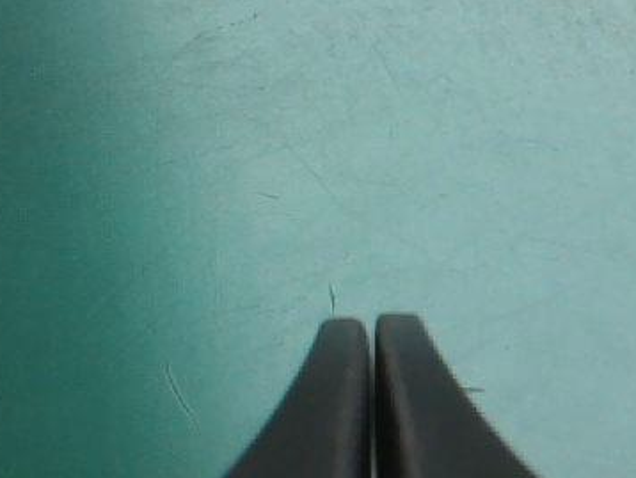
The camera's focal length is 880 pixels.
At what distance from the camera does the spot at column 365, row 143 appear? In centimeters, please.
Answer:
31.0 cm
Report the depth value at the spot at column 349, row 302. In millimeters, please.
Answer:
280 mm
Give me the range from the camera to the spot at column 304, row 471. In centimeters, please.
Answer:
8.2 cm
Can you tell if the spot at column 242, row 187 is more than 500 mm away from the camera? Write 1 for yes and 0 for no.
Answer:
0
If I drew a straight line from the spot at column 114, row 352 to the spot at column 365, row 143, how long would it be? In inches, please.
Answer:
4.3 in
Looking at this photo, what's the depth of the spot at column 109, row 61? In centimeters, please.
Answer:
33.0 cm
